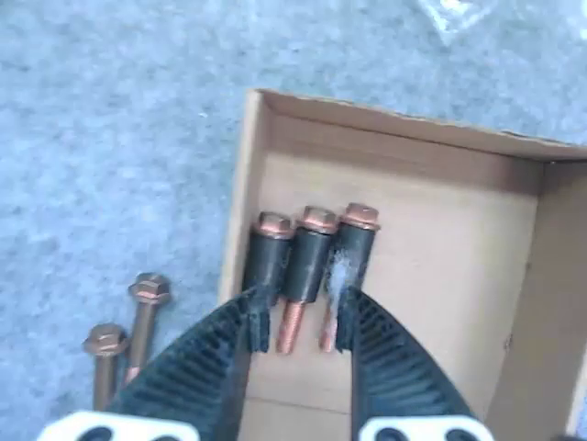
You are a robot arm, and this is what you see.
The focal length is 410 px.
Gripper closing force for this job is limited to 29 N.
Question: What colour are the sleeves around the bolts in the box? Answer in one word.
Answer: Black

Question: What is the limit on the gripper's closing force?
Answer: 29 N

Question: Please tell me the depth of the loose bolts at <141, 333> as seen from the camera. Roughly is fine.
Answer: 0.20 m.

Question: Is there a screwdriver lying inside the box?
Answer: No, there is no screwdriver in the box.

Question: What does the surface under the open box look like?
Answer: A mottled blue-grey surface

